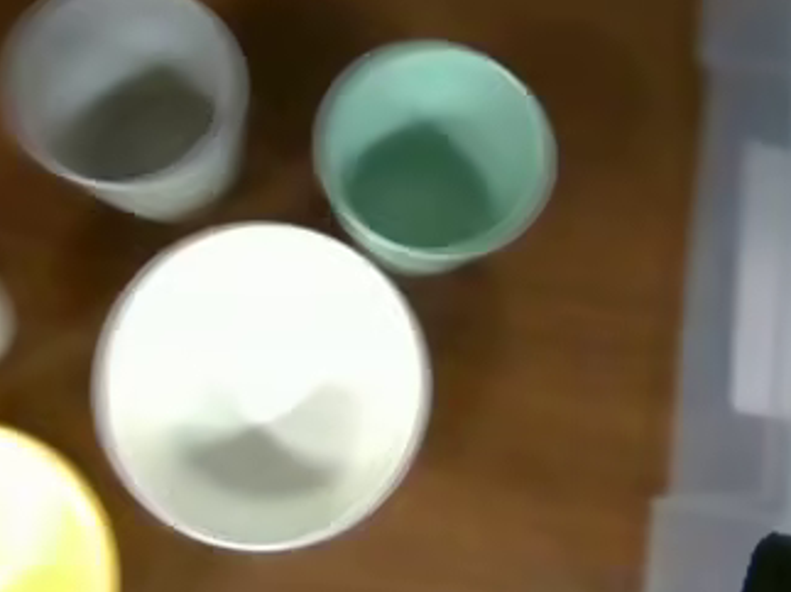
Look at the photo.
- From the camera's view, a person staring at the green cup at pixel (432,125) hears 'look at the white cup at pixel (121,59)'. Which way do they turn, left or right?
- Left
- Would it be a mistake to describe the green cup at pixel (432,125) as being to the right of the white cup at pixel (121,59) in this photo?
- No
